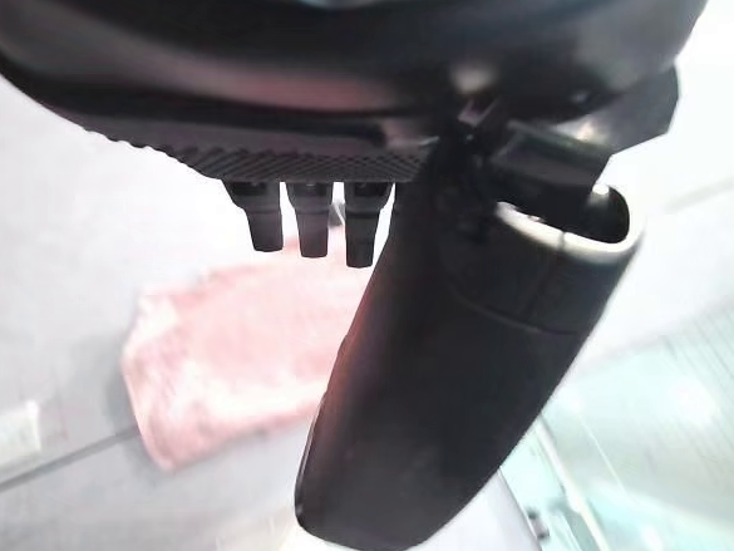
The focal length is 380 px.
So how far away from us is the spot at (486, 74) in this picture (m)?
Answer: 0.042 m.
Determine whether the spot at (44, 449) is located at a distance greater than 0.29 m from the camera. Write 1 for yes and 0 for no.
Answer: 1
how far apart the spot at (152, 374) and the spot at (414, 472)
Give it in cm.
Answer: 64.1 cm.
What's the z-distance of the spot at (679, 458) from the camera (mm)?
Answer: 727 mm.
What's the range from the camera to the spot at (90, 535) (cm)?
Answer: 56.5 cm.
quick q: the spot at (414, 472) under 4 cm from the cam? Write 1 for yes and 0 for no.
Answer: 0
